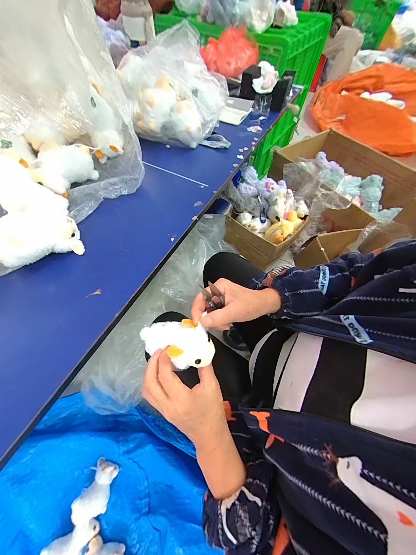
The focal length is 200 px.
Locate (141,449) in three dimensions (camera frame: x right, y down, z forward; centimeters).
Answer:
(-19.2, 50.2, 57.3)

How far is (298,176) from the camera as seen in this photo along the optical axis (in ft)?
2.665

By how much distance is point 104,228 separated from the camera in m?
0.365

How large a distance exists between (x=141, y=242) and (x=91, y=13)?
0.295 metres

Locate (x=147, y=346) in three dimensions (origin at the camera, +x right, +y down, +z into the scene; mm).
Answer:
(-91, 103, 296)

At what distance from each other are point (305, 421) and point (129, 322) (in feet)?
1.644

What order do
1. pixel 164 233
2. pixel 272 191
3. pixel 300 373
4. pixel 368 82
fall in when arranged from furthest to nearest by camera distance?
1. pixel 368 82
2. pixel 272 191
3. pixel 164 233
4. pixel 300 373

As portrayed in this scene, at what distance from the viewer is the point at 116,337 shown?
22.87 inches

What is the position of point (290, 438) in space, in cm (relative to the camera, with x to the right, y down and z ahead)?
(8.2, 16.0, 19.5)

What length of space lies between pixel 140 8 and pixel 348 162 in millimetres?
1113

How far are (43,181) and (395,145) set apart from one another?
208.8cm

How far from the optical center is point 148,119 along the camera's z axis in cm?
45.7

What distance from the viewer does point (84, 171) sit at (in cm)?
39.3

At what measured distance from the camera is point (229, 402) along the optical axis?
13.44 inches

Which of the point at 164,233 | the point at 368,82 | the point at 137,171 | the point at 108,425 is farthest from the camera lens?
the point at 368,82

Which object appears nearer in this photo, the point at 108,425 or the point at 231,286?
the point at 231,286

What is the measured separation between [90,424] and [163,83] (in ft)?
3.247

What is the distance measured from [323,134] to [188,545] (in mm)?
1769

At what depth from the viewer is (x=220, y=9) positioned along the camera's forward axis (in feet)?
2.274

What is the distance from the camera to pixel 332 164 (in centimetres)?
112.0

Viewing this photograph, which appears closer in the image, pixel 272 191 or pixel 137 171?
pixel 137 171

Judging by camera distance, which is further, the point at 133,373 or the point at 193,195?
the point at 133,373

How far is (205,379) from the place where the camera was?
0.259m
